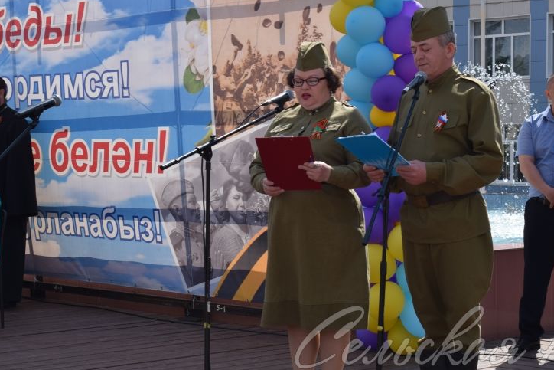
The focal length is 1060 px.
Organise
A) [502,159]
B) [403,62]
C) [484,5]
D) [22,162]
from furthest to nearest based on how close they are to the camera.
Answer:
1. [484,5]
2. [22,162]
3. [403,62]
4. [502,159]

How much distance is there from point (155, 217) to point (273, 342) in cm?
138

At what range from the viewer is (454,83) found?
429 centimetres

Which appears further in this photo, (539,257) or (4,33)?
(4,33)

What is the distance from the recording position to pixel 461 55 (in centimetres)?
3065

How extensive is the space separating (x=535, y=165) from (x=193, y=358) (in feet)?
7.38

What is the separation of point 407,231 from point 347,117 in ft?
1.84

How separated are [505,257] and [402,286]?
1170mm

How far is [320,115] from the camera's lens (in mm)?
4565

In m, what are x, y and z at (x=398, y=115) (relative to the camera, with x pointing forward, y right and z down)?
(4.07, 0.47, -0.27)

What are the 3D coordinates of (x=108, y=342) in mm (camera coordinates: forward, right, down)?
(6621, -1052, 983)

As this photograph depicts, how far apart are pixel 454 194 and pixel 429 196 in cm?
12

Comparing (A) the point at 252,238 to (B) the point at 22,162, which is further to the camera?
(B) the point at 22,162

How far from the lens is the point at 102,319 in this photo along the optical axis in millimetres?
7601

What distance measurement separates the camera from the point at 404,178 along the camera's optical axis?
161 inches

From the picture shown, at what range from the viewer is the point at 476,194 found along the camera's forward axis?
4.30 m

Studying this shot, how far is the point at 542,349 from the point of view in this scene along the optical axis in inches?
244

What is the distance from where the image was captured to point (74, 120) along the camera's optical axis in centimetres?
793

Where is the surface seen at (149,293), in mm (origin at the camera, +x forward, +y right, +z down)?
(7784, -934, 797)

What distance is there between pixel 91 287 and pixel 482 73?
75.8 ft

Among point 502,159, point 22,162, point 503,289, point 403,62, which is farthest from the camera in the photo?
point 22,162

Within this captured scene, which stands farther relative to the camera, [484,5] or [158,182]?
[484,5]

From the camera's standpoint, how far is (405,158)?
4.29 m
